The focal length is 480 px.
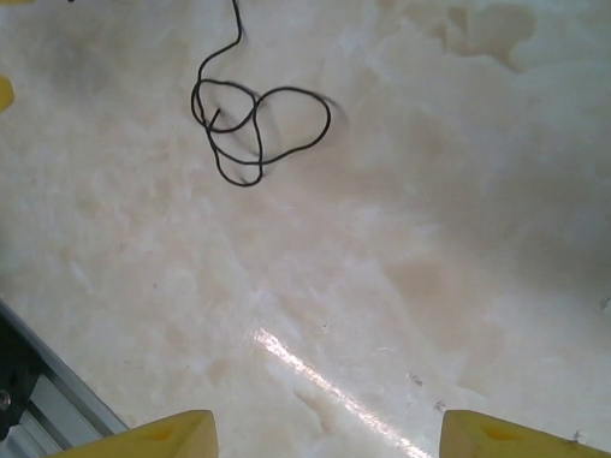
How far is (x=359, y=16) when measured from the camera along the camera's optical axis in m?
0.239

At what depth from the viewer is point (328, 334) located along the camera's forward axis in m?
0.230

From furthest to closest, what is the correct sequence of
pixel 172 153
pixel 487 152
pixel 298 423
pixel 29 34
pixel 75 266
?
pixel 29 34
pixel 75 266
pixel 172 153
pixel 298 423
pixel 487 152

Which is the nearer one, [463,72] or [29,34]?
[463,72]

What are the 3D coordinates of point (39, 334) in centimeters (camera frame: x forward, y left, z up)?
(32.3, 18.0, -7.2)

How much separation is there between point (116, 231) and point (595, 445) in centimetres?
27.6

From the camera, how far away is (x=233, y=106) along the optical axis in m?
0.268

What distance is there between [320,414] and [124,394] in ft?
0.428

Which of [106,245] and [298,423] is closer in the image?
[298,423]

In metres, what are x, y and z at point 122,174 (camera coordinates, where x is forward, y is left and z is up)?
(0.302, 0.114, 0.033)

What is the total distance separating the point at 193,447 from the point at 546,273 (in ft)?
0.535

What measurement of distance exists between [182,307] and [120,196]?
0.275 feet

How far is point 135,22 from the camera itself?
1.012 feet

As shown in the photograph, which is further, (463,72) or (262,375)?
(262,375)

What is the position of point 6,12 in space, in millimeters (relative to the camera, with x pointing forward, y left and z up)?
(370, 223, 161)

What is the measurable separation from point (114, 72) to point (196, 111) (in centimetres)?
7.5

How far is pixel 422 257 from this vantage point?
213 millimetres

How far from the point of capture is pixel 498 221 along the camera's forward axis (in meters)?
0.200

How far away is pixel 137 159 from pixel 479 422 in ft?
0.873

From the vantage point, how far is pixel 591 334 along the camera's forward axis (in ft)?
0.591

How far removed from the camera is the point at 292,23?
0.841 feet

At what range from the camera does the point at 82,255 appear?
1.020 ft

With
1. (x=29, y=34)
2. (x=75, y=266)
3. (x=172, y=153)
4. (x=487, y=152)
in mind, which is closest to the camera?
(x=487, y=152)
